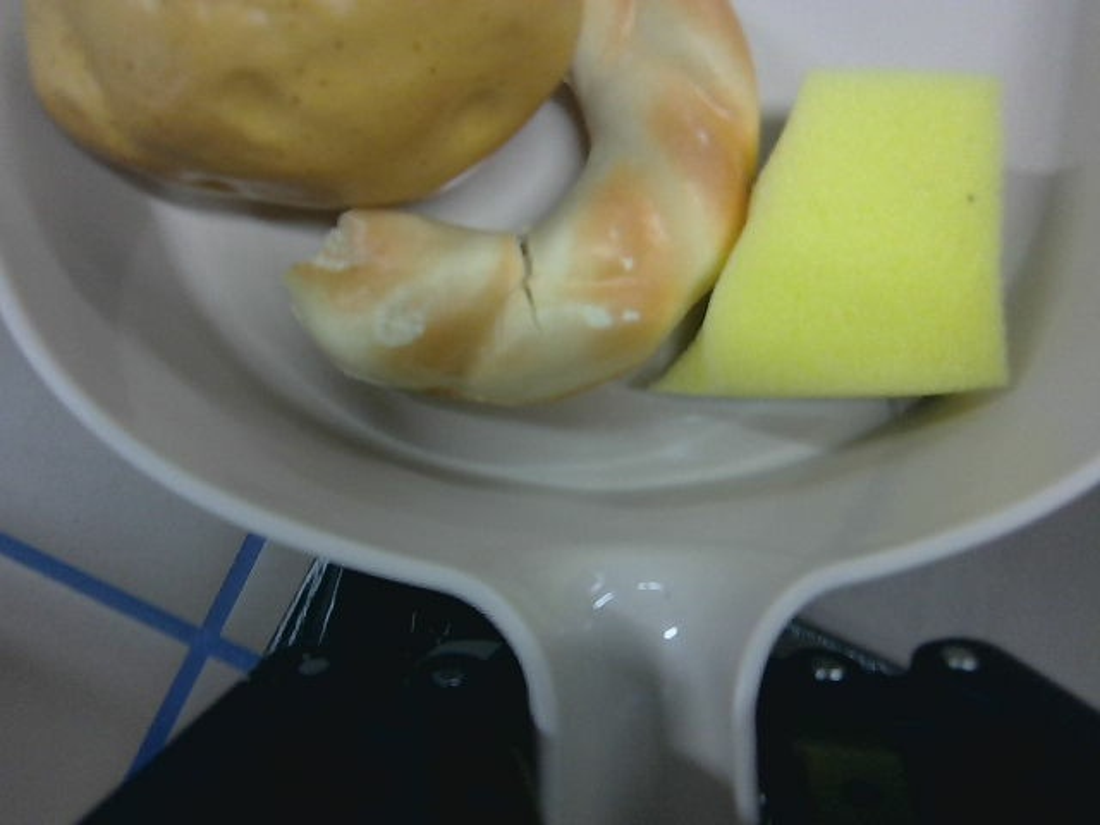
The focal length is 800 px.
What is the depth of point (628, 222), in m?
0.142
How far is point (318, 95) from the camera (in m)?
0.133
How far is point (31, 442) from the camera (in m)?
0.396
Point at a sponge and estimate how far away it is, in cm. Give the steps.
Pixel: (856, 287)
Edges: (831, 71), (831, 396)
Size in the image = 396 - 71 = 325 px
Physical size ≈ 5.9 cm
Depth = focal length · physical size / size in the image = 800 · 5.9 / 325 = 14.5 cm
